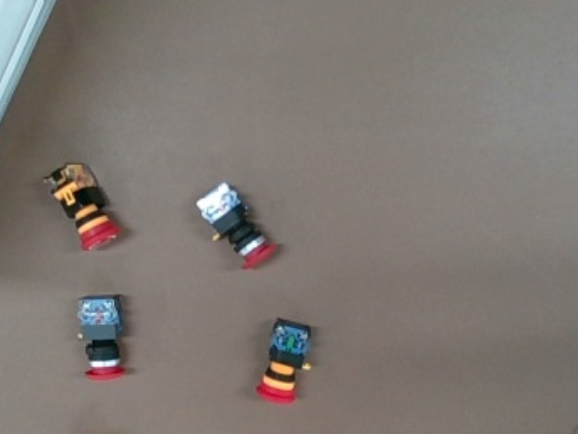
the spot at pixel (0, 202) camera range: 60.7 cm
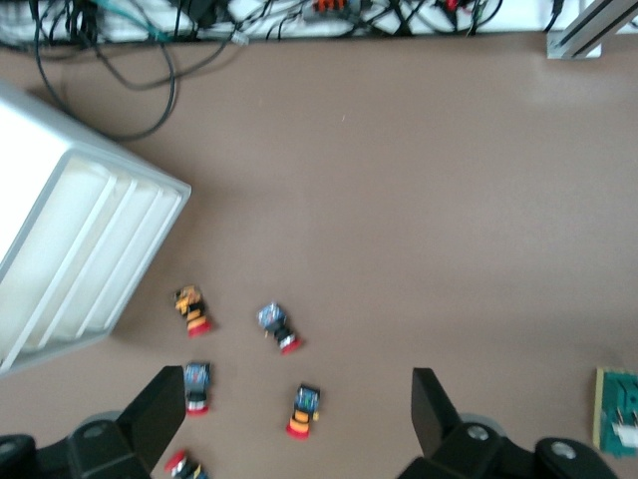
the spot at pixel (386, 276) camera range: 61.6 cm
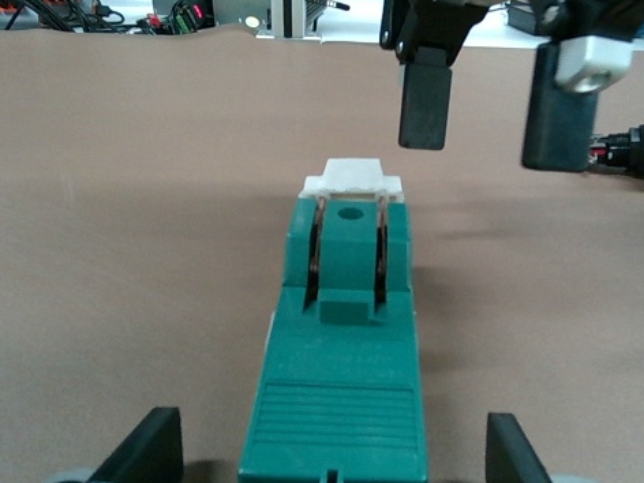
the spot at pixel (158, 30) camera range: 71.0 cm
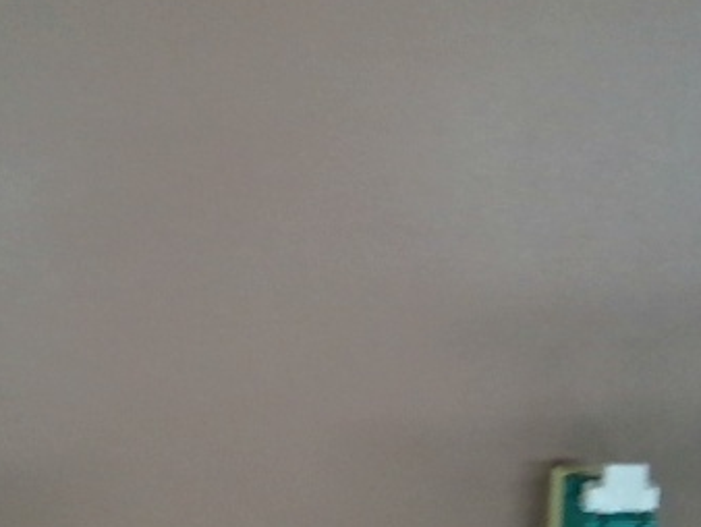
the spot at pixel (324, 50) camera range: 47.8 cm
